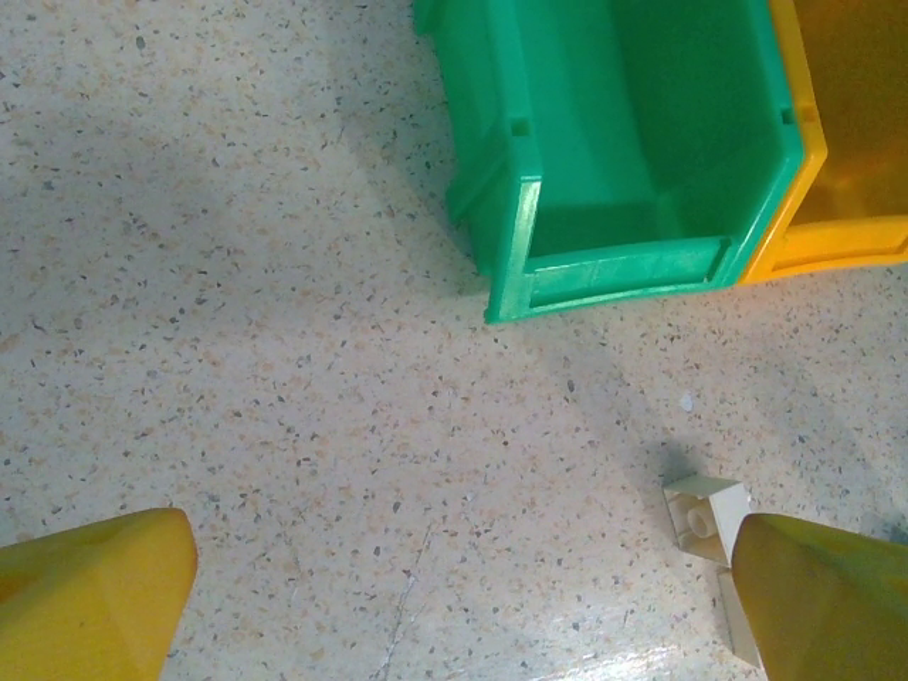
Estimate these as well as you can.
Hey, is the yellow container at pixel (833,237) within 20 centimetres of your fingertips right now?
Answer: No.
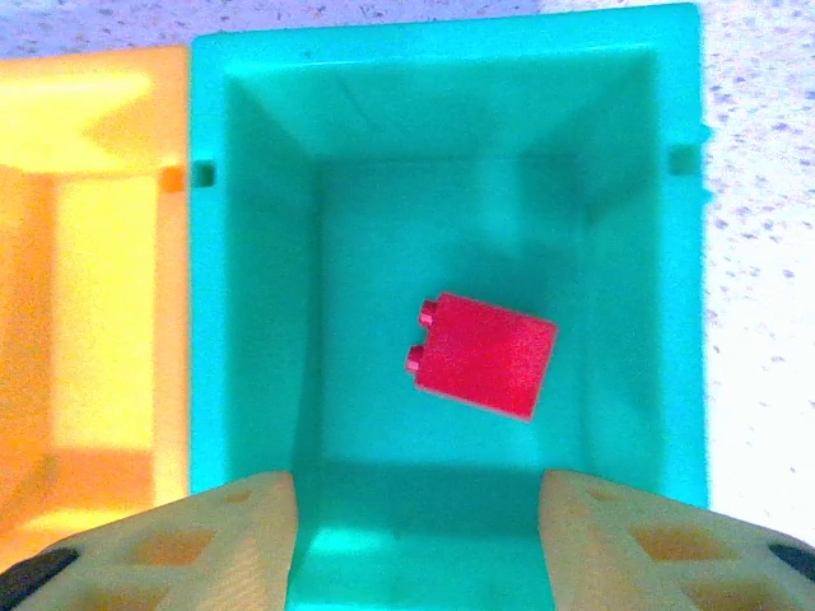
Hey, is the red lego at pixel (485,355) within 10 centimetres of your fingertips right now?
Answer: Yes.
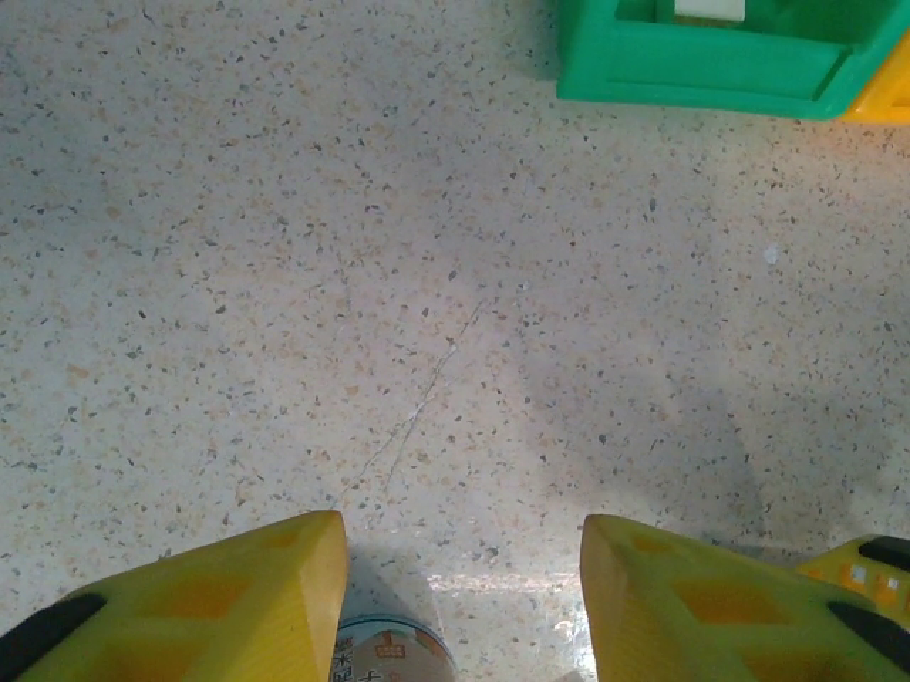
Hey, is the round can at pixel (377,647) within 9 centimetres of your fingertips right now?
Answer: No.
